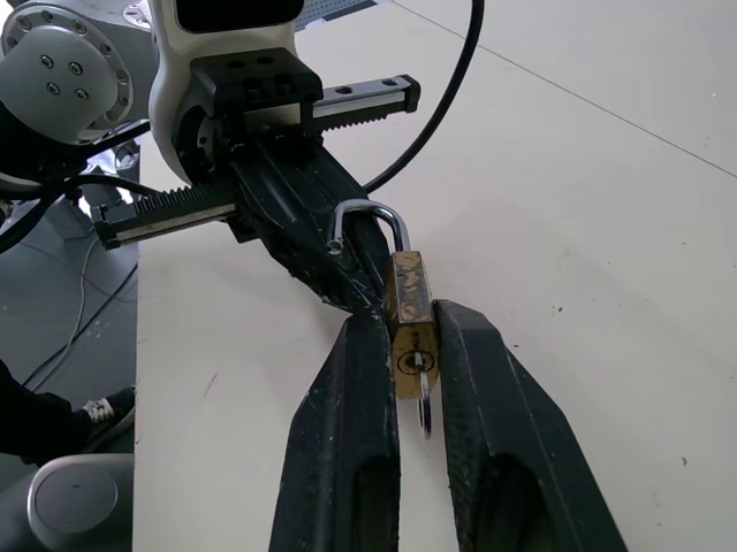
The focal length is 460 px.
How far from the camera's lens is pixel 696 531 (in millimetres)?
166

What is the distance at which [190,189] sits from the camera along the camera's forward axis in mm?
153

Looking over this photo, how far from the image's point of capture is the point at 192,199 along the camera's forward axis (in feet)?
0.49

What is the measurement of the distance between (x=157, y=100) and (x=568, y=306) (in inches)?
8.42

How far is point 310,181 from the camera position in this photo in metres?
0.15

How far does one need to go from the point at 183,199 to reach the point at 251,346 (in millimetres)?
133

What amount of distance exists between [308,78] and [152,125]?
56 mm

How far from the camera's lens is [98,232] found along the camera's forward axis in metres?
0.14

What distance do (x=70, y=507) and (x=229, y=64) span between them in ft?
1.21

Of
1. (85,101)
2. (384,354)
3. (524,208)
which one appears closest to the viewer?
(384,354)

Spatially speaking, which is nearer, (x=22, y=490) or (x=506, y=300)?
(x=506, y=300)

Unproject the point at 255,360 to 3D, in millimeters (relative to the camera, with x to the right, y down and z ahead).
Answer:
(-62, 48, 258)

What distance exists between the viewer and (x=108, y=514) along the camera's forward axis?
1.159ft

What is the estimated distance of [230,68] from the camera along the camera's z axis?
142 millimetres

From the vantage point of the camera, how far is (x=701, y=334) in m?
0.22

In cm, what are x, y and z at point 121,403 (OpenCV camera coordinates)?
(-54.9, 28.6, 102.2)

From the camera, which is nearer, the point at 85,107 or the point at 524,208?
the point at 85,107

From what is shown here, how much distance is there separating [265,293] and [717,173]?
0.30 metres

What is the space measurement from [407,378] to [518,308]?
0.553 ft

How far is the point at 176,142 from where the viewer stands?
0.15 metres

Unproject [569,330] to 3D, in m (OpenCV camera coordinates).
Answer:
(0.105, 0.028, 0.233)

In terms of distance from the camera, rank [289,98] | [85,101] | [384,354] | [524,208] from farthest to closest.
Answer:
[524,208] → [85,101] → [289,98] → [384,354]

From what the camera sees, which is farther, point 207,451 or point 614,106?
point 614,106
